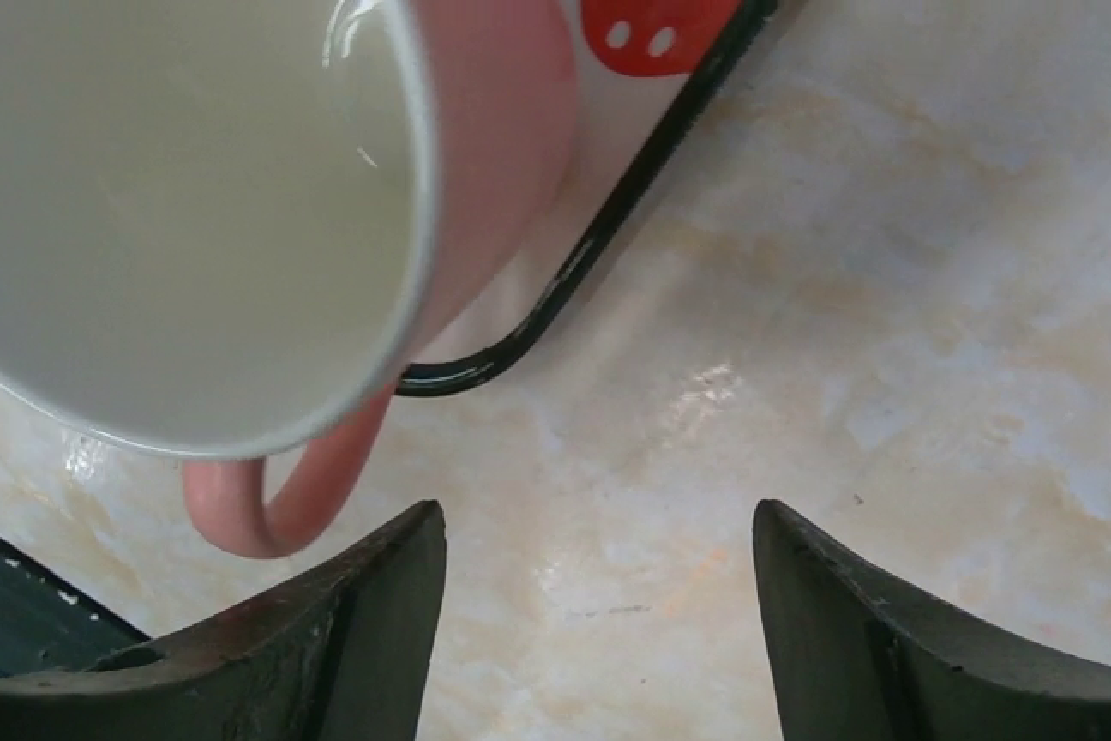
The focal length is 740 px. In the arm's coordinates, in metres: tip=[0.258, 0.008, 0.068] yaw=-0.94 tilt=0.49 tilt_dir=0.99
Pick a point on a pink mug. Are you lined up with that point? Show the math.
Pink mug: pixel (134, 304)
Where the gripper would land: (639, 410)
Offset right in the image: about -0.063 m
Offset up in the image: about 0.049 m
Image right, in the arm's axes = (cos(yaw), sin(yaw)) = (cos(-0.94), sin(-0.94)) = (0.590, -0.808)
Image up, in the arm's axes = (-sin(yaw), cos(yaw)) = (0.808, 0.590)
Move = offset right * image right + offset up * image up = -0.063 * (0.590, -0.808) + 0.049 * (0.808, 0.590) = (0.002, 0.080) m
Target = tip + move = (0.258, 0.008) + (0.002, 0.080) = (0.260, 0.088) m
Length of the move = sqrt(0.002^2 + 0.080^2) = 0.080 m
Lined up (within 0.02 m)? 0.080 >= 0.02, so no
